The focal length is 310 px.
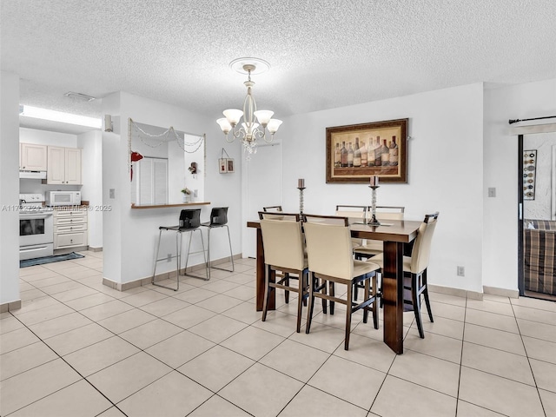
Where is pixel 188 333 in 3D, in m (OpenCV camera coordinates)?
(-0.76, 1.07, 2.61)

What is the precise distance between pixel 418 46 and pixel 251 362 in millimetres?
2843

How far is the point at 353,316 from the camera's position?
2961mm

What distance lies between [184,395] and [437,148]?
142 inches

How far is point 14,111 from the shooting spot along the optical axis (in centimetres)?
313

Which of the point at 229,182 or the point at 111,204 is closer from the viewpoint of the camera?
the point at 111,204

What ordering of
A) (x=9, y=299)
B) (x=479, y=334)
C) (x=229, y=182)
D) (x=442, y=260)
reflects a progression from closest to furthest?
(x=479, y=334), (x=9, y=299), (x=442, y=260), (x=229, y=182)

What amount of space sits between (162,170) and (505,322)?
21.8 ft

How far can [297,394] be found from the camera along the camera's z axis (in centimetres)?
182

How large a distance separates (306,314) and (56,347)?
2102 millimetres

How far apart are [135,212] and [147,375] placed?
2.40 meters

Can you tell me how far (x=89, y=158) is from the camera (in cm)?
611

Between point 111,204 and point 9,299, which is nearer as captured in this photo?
point 9,299

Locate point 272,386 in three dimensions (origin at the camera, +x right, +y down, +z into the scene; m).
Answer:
(-0.04, 1.11, 1.90)

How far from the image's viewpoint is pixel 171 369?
81.5 inches

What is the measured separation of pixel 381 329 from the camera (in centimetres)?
268

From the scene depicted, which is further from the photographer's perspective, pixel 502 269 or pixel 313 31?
pixel 502 269

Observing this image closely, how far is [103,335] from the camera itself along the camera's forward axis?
2561 millimetres

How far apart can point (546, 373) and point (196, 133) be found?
15.2ft

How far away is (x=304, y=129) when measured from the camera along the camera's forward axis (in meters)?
4.72

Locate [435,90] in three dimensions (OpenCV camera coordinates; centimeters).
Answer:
(189, -141, 367)

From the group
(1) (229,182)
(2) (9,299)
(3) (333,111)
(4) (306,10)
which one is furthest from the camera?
(1) (229,182)

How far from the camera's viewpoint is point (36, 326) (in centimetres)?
275
